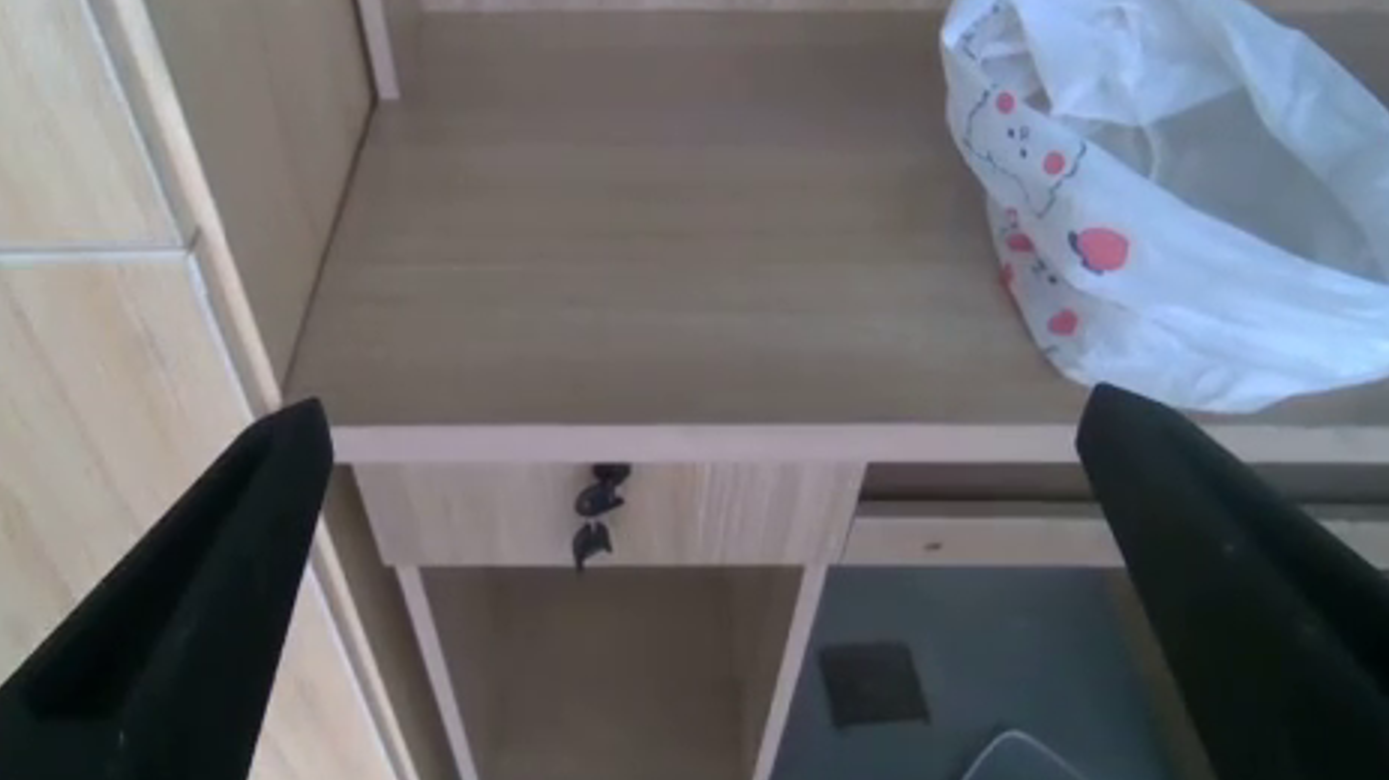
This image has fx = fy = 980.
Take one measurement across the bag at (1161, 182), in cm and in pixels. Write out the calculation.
True size ≈ 24.3 cm
Opposite edges: (998, 239), (1381, 106)
Size in the image = √((1381 − 998)² + (239 − 106)²) = 405 px
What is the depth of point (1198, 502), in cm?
10.4
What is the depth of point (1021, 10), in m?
0.59
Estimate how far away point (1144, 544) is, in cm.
11.5
